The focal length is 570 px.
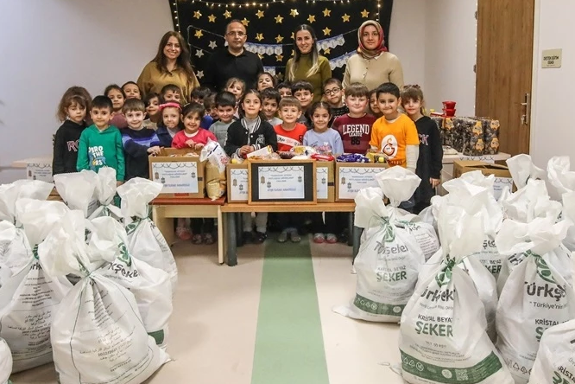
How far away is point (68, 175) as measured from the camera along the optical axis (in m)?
2.60

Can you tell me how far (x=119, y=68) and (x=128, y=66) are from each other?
111 millimetres

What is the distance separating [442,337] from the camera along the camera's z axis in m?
1.97

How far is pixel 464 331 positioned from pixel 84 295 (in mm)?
1273

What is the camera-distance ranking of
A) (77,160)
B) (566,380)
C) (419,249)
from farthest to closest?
(77,160) > (419,249) > (566,380)

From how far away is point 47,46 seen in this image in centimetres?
670

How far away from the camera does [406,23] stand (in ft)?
22.7

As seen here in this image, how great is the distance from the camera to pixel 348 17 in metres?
6.68

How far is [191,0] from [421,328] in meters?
5.57

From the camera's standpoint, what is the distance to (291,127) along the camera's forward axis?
3.67 m

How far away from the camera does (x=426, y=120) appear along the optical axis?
3.64m

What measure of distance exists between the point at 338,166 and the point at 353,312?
922 millimetres

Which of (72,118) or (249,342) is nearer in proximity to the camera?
(249,342)

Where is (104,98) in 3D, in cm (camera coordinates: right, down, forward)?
(-116, -59, 352)

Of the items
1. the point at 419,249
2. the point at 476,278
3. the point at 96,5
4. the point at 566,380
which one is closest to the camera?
the point at 566,380

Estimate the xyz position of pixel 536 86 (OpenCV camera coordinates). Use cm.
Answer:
(172, -74, 399)

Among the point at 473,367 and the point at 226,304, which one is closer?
the point at 473,367

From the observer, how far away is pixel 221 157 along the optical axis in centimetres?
338

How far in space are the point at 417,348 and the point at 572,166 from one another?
7.14ft

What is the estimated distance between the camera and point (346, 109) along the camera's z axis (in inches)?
158

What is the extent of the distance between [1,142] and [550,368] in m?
6.78

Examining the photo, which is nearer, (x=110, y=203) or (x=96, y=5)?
(x=110, y=203)

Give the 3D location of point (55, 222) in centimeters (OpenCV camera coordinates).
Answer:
(-84, 11, 203)
